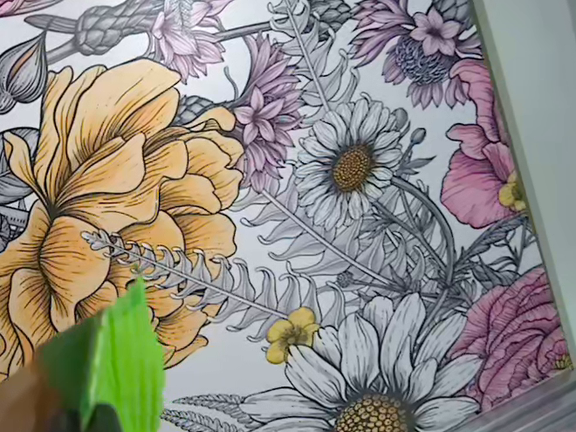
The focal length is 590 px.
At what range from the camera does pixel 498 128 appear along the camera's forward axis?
27.36 inches

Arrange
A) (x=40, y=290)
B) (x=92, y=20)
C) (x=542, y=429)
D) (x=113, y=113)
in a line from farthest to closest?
(x=542, y=429), (x=40, y=290), (x=113, y=113), (x=92, y=20)

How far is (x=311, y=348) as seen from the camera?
73.2 cm

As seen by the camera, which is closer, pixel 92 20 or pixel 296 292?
pixel 92 20

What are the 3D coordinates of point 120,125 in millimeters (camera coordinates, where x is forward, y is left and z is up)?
(517, 149, 75)

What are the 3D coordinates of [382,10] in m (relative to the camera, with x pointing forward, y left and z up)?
(0.580, -0.082, 0.179)

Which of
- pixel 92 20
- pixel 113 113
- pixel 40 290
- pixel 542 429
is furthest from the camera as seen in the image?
pixel 542 429

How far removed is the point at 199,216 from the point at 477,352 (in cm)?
39.1

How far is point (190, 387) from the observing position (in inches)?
27.15

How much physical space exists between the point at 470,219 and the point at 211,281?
0.938 ft

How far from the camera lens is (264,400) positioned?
0.74 meters

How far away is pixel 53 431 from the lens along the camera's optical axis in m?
0.08

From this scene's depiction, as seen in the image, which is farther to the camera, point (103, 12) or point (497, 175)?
point (497, 175)

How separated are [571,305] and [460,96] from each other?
12.01 inches

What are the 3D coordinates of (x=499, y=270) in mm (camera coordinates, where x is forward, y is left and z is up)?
(781, -214, -46)

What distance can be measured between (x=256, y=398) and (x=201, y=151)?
301 mm

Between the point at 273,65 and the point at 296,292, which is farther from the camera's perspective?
the point at 296,292

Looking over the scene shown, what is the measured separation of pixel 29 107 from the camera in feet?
1.55

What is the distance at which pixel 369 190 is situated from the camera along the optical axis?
2.188ft

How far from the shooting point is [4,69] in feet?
1.47

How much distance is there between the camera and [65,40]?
0.46 meters

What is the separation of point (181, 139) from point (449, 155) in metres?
0.28

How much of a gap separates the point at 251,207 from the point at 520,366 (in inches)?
16.17
